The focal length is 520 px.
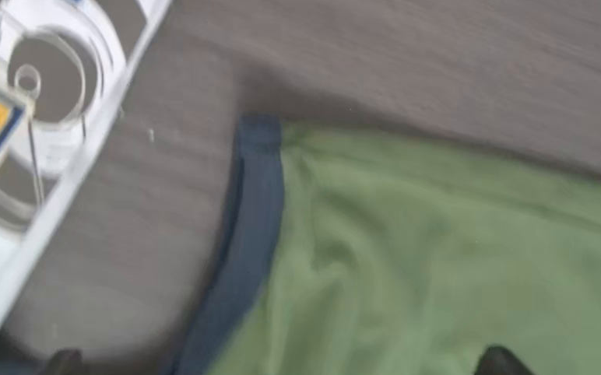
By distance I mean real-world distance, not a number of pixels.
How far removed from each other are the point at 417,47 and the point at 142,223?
5.50 inches

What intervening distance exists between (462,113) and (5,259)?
0.646 ft

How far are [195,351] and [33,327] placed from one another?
2.63 inches

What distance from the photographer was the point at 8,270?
0.647 feet

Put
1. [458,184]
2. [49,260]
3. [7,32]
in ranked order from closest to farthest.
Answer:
[7,32] → [49,260] → [458,184]

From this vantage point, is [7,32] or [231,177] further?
[231,177]

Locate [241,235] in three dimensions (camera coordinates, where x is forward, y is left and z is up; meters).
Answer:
(0.220, 0.025, -0.017)

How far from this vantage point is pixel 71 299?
0.219 meters

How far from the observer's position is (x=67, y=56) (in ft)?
0.606

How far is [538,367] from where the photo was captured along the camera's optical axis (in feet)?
0.853

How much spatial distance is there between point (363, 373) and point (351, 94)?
0.371 ft

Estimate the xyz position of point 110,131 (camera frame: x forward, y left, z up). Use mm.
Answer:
(213, 79, 22)

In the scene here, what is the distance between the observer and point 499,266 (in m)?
0.251

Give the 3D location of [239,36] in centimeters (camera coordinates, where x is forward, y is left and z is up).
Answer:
(21.7, 2.6, 6.1)

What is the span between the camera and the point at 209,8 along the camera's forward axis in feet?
0.699

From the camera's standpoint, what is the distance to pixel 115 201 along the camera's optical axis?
217 millimetres

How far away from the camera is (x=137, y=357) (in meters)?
0.227

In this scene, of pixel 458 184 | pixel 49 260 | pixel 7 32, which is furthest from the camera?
pixel 458 184

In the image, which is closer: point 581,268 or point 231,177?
point 231,177

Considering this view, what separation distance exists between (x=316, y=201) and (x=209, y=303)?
0.196 feet

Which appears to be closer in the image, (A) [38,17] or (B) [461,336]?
(A) [38,17]

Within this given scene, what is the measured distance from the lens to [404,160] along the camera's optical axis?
237 millimetres

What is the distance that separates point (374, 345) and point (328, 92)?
0.105 meters
